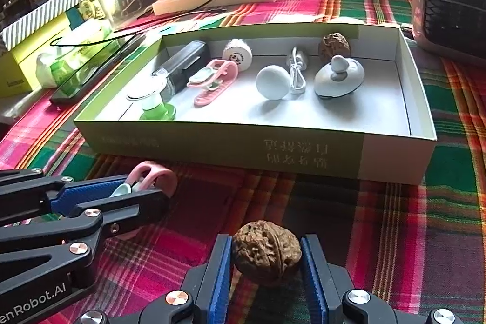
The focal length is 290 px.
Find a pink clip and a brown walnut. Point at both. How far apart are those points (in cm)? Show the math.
Pink clip: pixel (225, 69), depth ≈ 22.5 cm
Brown walnut: pixel (266, 252), depth ≈ 10.4 cm
Gap across the image ≈ 11.9 cm
Depth gap = 22.5 − 10.4 = 12.1 cm
Straight-line distance = √(gap across the image² + depth gap²) = √(11.9² + 12.1²) = 17.0 cm
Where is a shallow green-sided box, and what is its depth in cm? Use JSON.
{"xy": [287, 128], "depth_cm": 13.8}
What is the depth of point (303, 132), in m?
0.137
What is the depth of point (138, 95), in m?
0.191
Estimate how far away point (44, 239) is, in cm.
8.3
